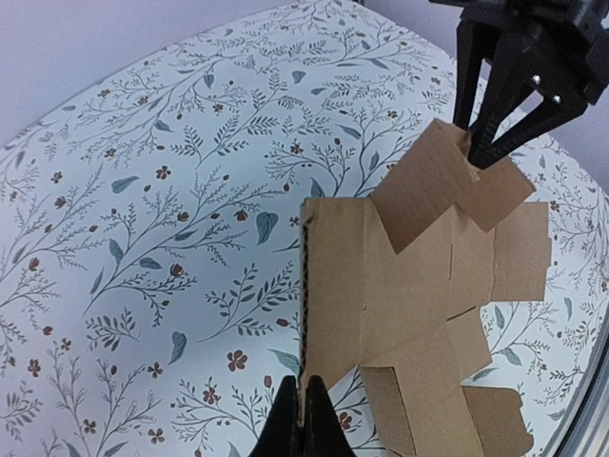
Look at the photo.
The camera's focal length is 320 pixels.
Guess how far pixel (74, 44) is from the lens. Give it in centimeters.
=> 31.7
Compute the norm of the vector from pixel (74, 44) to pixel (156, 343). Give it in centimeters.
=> 39.6
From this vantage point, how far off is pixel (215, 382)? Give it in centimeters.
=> 22.6
